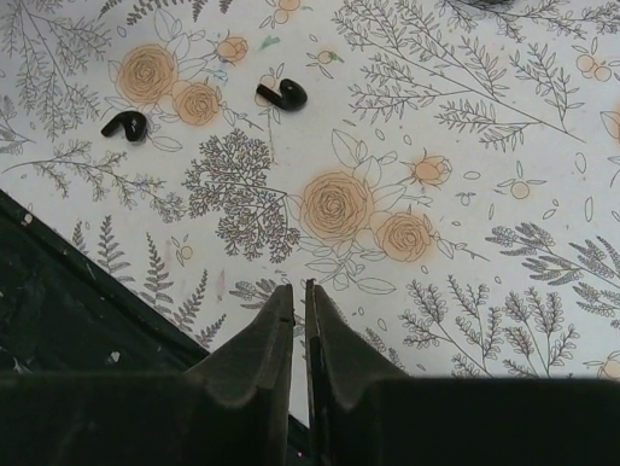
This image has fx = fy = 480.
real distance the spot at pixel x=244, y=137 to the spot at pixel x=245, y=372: 22cm
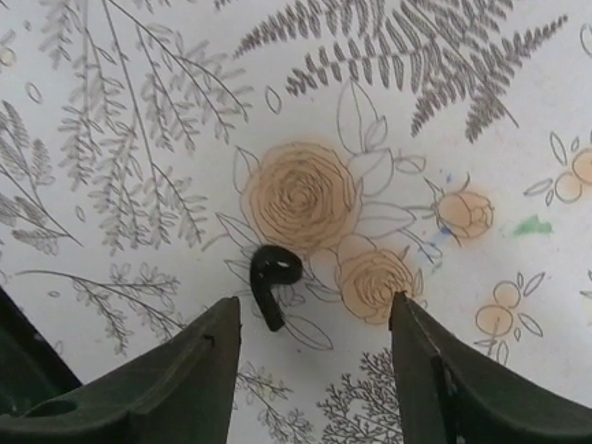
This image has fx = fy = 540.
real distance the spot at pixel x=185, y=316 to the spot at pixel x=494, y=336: 11cm
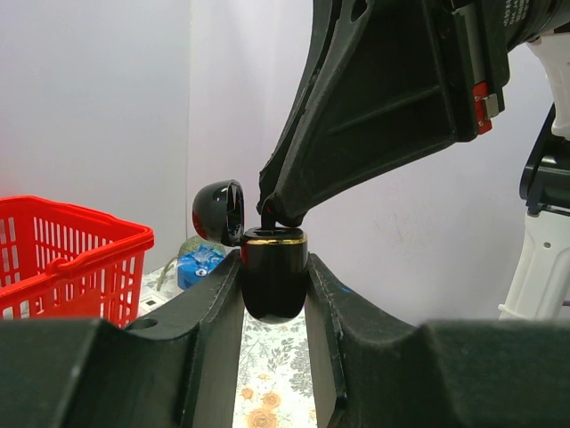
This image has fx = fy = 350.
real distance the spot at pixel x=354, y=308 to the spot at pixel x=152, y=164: 87cm
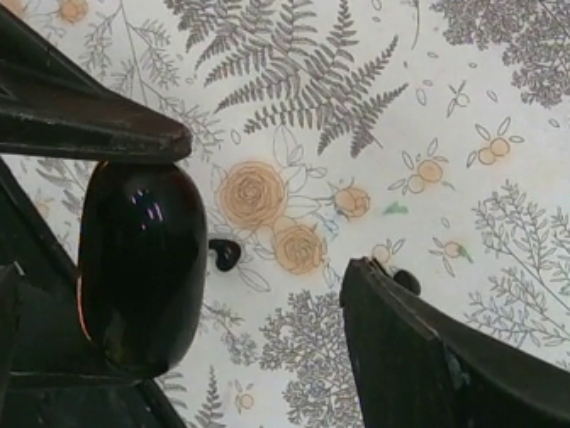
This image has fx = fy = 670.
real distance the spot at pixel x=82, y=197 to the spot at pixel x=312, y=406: 19cm
